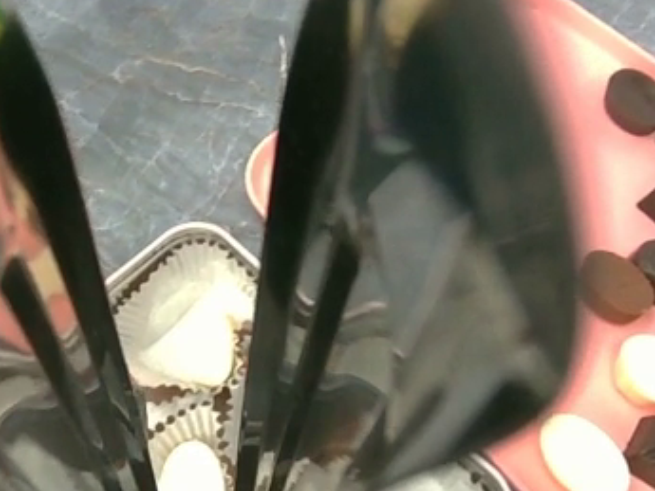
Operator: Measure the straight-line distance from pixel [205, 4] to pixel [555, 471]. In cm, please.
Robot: The distance is about 33.5 cm.
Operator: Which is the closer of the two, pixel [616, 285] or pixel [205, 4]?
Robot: Pixel [616, 285], by the look of it.
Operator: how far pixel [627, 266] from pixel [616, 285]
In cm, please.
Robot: approx 1.1 cm
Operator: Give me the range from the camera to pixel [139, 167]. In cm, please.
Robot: I'd estimate 40.4 cm.
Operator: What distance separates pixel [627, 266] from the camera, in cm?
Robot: Roughly 35.8 cm.
